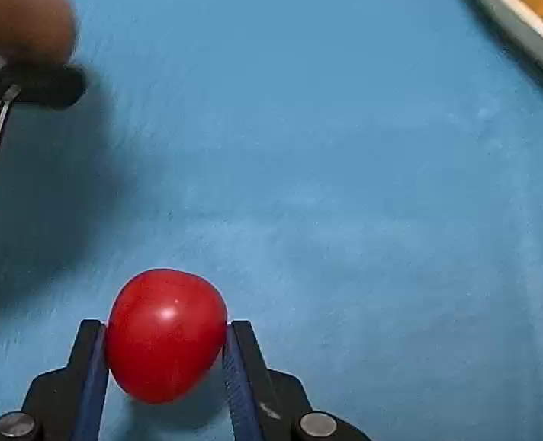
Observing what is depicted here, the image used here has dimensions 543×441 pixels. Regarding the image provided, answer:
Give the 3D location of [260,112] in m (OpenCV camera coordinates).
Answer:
(-0.004, -0.047, 0.202)

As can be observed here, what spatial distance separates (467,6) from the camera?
24.9 cm

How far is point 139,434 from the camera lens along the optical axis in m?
0.140

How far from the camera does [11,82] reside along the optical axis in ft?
0.425

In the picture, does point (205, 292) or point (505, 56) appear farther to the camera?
point (505, 56)

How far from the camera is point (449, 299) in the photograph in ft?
0.553

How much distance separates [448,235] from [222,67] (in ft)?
0.416

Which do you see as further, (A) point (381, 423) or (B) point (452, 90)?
(B) point (452, 90)

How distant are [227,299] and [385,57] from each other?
14.4 centimetres

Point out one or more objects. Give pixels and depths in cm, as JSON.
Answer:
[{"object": "small red tomato", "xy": [165, 346], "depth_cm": 10.8}, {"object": "kiwi", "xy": [24, 14], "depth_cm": 14.1}]

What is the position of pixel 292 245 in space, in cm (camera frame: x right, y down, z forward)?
(0.8, 0.9, 17.5)

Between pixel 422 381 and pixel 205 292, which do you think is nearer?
pixel 205 292

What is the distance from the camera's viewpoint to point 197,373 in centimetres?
11.4

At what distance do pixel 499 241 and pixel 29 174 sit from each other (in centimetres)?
20.3

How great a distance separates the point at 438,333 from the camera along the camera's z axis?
162mm

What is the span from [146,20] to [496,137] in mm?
188

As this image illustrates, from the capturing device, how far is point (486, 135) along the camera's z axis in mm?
204

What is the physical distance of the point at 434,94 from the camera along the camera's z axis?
21.3 centimetres
